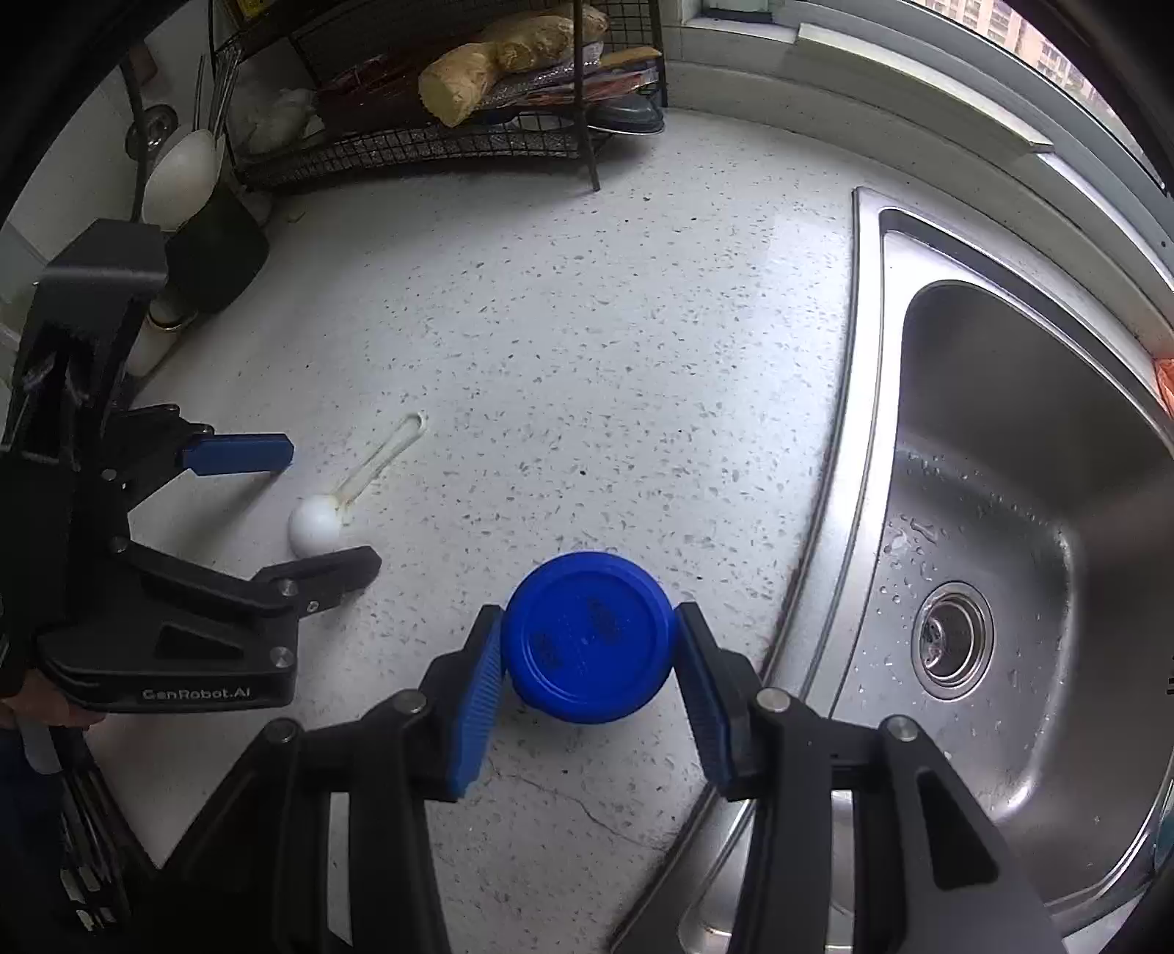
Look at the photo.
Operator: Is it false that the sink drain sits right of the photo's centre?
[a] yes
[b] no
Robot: b
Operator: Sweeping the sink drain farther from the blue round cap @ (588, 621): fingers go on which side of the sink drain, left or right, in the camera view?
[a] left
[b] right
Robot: a
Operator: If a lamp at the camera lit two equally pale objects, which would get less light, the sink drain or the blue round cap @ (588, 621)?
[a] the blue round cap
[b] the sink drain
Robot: b
